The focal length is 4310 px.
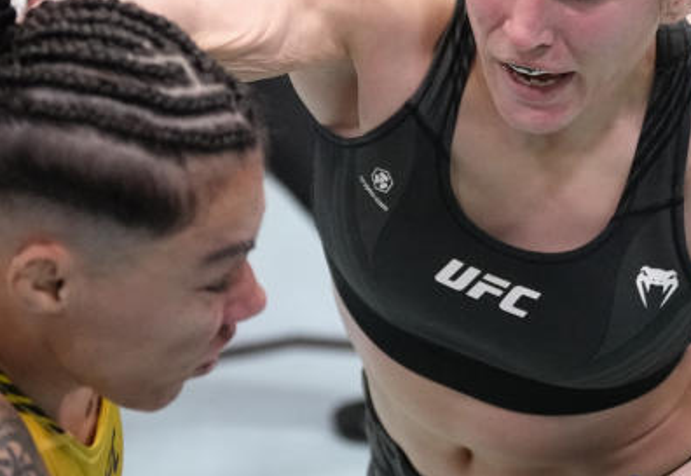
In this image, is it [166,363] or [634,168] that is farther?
[634,168]

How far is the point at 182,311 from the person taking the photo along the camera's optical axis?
2615 millimetres

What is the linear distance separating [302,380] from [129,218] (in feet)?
14.8

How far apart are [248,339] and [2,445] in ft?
15.9

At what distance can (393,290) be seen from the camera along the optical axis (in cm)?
350

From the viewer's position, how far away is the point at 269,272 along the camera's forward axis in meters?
7.95

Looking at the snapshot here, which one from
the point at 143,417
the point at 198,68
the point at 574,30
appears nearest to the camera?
the point at 198,68

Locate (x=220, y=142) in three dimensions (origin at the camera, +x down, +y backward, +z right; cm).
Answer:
(-6, -255, -7)

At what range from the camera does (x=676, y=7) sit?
326 cm

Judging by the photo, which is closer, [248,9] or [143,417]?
[248,9]

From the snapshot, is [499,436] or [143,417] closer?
[499,436]

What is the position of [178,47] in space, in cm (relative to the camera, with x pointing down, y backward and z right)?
(-11, -260, -10)

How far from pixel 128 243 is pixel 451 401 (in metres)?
1.08

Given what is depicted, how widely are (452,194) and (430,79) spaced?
0.09 m

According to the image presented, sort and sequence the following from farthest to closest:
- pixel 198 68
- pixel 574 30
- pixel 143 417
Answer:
pixel 143 417 > pixel 574 30 > pixel 198 68

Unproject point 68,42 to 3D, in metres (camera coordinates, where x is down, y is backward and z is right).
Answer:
(-0.12, -2.57, -0.16)

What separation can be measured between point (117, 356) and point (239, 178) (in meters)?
0.14

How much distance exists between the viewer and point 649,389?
11.6 feet

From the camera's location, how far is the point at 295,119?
19.7 feet

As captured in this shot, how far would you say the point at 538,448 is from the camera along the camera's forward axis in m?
3.59

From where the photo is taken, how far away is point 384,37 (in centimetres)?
341

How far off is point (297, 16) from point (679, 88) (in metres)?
0.30

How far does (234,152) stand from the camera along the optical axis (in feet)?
8.46
